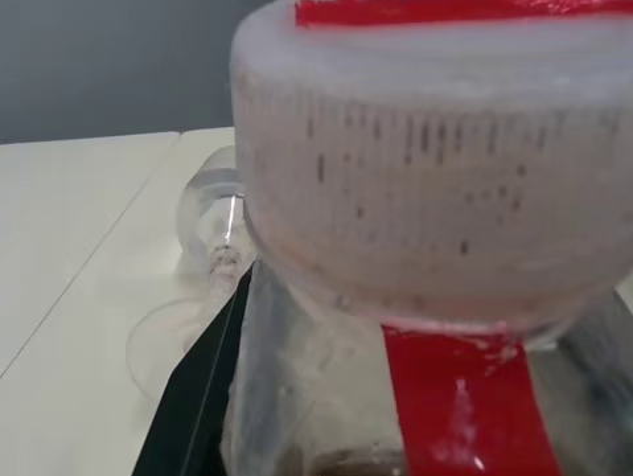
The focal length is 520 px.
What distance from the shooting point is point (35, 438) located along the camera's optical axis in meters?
0.250

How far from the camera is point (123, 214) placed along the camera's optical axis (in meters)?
0.423

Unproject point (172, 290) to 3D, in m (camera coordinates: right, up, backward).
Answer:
(-0.087, -0.032, -0.329)

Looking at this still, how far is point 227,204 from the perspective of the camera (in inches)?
11.65

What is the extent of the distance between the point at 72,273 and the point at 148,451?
33.3 cm

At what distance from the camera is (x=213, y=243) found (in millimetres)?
289

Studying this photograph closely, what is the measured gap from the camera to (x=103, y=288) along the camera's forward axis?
0.341 metres

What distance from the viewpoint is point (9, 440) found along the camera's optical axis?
0.251 m

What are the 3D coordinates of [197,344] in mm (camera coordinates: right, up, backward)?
(-16, -15, -75)

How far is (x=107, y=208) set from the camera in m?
0.438

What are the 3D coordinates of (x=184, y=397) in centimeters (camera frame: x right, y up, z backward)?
(-1.6, -2.0, -6.7)

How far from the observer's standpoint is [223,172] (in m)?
0.299

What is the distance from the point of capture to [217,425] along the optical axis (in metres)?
0.065
